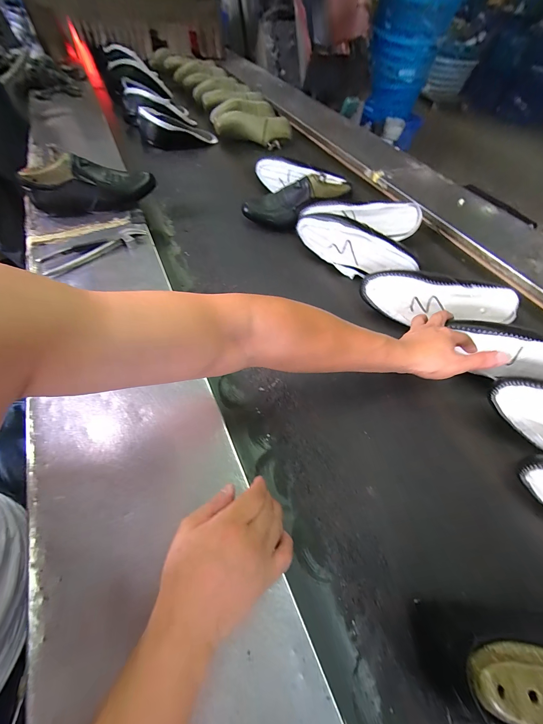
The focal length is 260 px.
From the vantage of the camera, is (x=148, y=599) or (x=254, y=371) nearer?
(x=148, y=599)

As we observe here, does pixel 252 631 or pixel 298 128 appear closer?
pixel 252 631

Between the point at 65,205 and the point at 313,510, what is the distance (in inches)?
30.95

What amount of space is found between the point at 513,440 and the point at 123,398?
584 mm

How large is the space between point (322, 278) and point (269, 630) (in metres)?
0.585

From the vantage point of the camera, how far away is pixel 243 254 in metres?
0.657

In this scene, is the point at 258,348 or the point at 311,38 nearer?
the point at 258,348

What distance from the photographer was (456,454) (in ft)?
1.225

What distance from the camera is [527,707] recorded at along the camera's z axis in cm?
19.2

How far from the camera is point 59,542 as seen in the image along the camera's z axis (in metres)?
0.274

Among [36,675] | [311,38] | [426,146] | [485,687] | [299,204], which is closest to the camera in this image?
[485,687]

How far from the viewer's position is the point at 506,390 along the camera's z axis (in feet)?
1.205

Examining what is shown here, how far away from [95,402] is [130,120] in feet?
3.839

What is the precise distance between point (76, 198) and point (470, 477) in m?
0.930

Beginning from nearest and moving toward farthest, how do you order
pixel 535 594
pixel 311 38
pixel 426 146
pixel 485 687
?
pixel 485 687 → pixel 535 594 → pixel 311 38 → pixel 426 146

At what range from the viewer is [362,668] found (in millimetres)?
259

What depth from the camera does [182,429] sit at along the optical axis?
0.342m

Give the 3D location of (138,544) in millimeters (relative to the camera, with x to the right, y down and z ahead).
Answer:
(-139, 191, 274)

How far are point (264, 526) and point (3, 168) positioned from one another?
1.399 metres

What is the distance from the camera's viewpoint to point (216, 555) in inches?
8.97

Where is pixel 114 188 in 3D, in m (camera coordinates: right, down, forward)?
(-0.361, -0.400, 0.600)

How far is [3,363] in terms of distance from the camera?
0.513 ft

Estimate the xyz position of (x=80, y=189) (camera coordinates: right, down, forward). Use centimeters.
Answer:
(-43.4, -39.3, 59.3)
